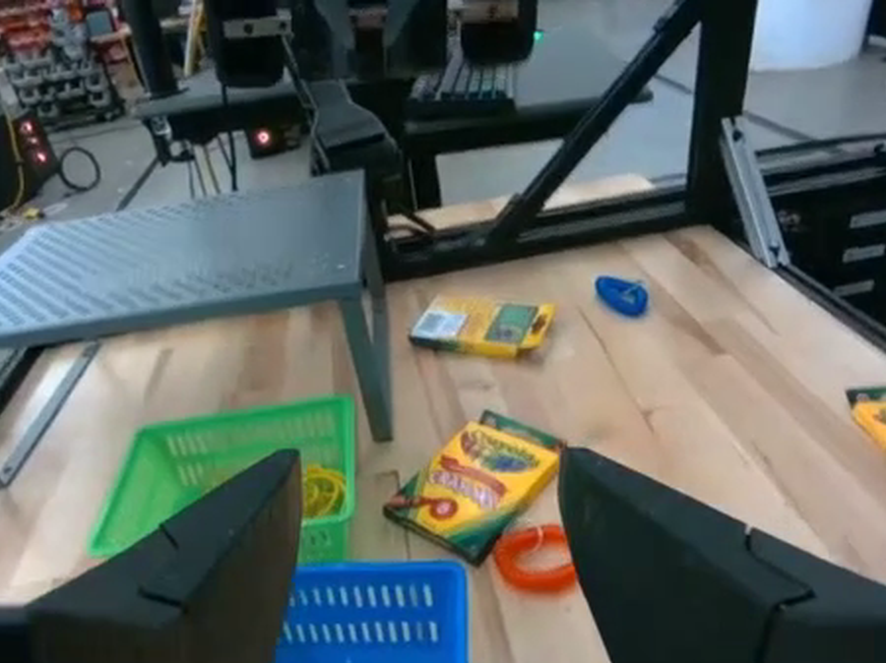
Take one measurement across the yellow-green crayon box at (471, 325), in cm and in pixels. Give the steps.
Actual span ~ 11.3 cm
Edges: (417, 321), (544, 332)
Apparent span = sqrt((544 - 417)**2 + (332 - 321)**2) = 127 px
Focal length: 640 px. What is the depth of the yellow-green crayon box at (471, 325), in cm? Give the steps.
Distance = focal length * actual span / apparent span = 640 * 11.3 / 127 = 56.9 cm
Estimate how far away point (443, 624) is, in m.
0.317
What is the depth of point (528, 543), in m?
0.370
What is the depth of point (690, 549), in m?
0.070
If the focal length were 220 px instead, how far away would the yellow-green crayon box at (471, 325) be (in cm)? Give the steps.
Distance = focal length * actual span / apparent span = 220 * 11.3 / 127 = 19.6 cm
